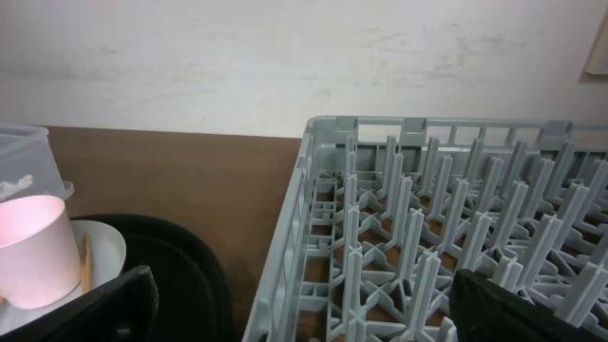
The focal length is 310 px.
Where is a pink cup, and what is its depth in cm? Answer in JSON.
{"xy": [39, 250], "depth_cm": 25.2}
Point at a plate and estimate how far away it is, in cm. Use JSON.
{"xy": [108, 247], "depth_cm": 34.5}
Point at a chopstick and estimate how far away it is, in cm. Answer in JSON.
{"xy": [87, 266], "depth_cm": 31.1}
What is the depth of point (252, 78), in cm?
60.6
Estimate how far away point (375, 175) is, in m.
0.473
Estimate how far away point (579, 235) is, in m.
0.346
